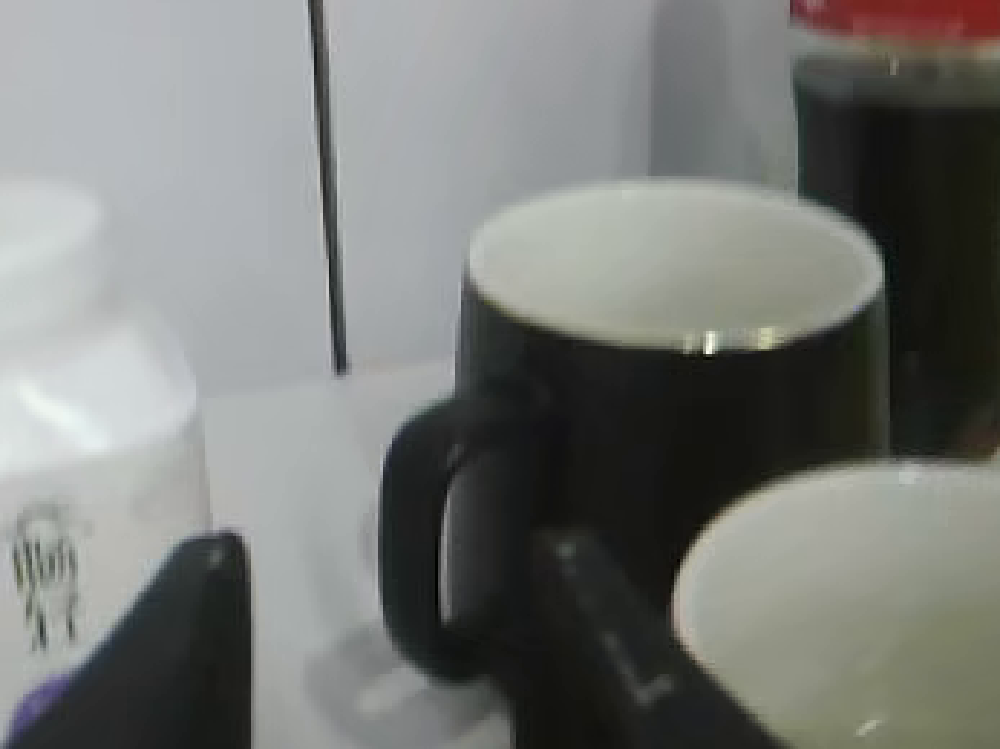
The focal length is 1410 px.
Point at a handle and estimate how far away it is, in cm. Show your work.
Pixel: (476, 422)
Opposite edges: (413, 662), (470, 397)
Size in pixels = sqrt((470 - 413)^2 + (662 - 397)^2) = 271 px
Real size: about 5.0 cm
Distance = focal length * real size / size in pixels = 1410 * 5.0 / 271 = 26.0 cm
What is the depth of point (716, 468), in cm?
25.1
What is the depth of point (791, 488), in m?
0.206
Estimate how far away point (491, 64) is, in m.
0.413
